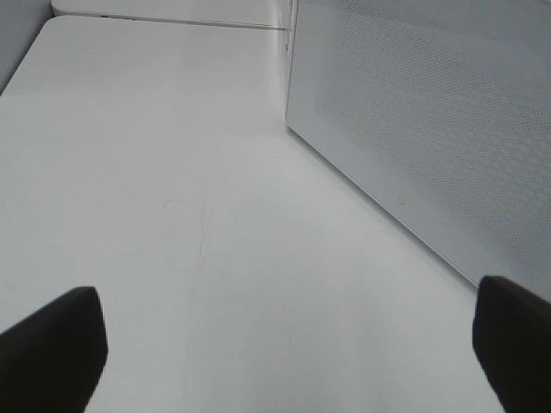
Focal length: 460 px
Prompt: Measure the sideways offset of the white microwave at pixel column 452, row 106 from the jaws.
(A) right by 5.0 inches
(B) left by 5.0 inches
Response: (A) right by 5.0 inches

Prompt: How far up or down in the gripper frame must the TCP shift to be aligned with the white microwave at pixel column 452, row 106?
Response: up by 0.6 inches

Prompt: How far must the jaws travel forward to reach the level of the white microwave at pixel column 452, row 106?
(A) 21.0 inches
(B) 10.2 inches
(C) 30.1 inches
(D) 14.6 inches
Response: (B) 10.2 inches

